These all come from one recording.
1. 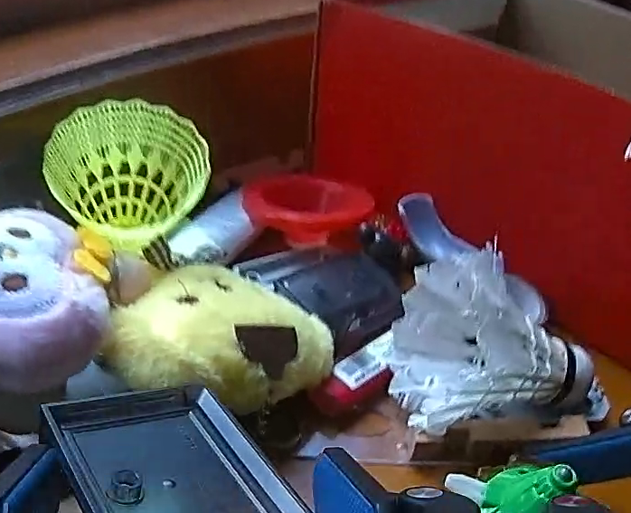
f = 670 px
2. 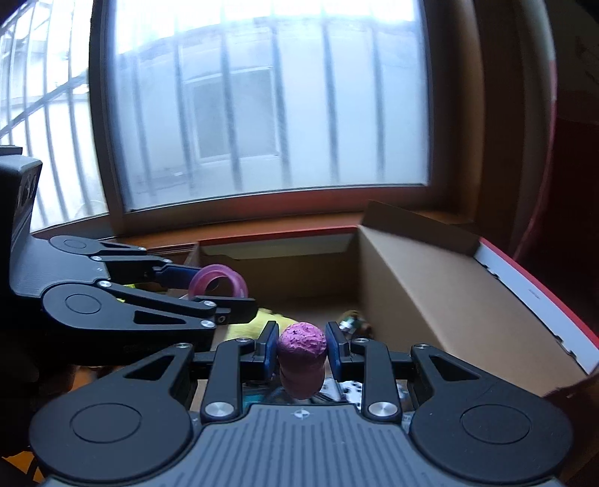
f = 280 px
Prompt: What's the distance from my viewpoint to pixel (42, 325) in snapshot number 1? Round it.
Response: About 8 in

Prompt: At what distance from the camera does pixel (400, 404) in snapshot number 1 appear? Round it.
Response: About 11 in

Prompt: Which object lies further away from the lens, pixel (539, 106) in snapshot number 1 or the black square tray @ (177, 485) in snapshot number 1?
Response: Pixel (539, 106) in snapshot number 1

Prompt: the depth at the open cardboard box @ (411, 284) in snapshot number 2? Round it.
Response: About 10 in

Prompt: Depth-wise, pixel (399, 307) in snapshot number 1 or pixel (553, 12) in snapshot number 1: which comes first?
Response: Pixel (399, 307) in snapshot number 1

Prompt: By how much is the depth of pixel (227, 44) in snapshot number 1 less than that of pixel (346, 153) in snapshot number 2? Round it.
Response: 10 in

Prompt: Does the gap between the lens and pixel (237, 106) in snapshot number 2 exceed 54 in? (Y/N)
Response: N

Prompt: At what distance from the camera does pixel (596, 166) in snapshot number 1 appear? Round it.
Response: About 11 in

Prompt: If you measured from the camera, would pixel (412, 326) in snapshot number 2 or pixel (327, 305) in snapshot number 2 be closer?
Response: Pixel (412, 326) in snapshot number 2

